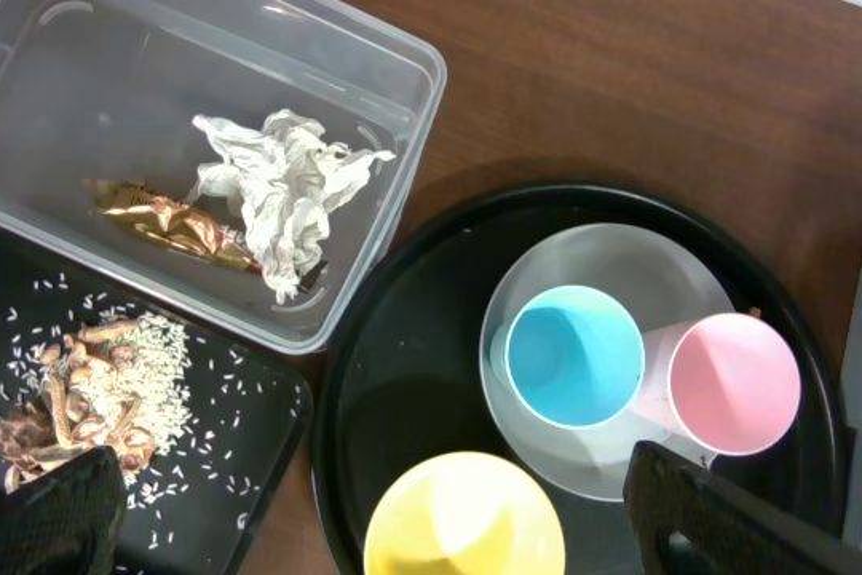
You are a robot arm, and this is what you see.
[INFO] the shallow black tray at pixel [401, 408] forward distance from tips along the gripper's axis: 217 millimeters
[INFO] the small gold-brown foil wrapper at pixel [160, 221] distance (gripper tips): 295 millimeters
[INFO] lateral correction for the shallow black tray at pixel [401, 408]: right
